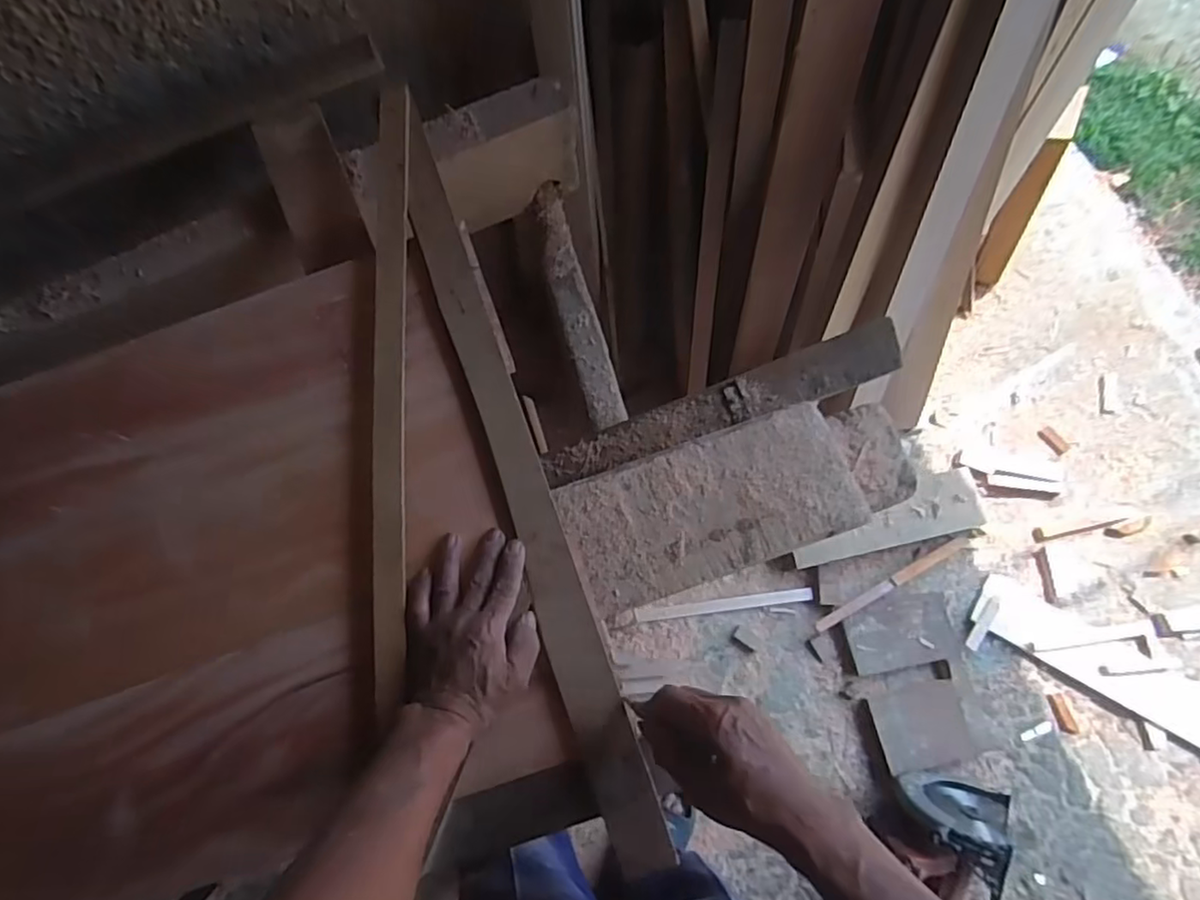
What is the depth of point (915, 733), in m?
1.169
